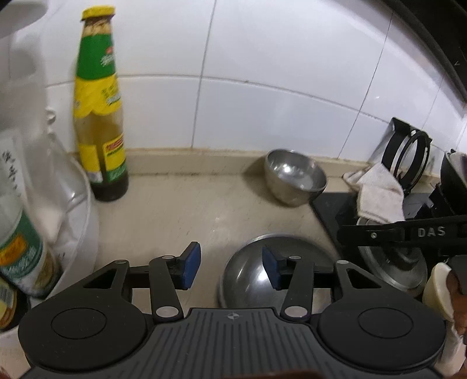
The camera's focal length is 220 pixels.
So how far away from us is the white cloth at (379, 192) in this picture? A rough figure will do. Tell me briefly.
Approximately 41 centimetres.
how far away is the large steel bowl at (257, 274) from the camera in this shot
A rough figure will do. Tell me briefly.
24 centimetres from the camera.
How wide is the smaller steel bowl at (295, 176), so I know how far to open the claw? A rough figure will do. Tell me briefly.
Roughly 11 centimetres.
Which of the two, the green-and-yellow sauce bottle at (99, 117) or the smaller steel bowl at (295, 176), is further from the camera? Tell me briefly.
Probably the smaller steel bowl.
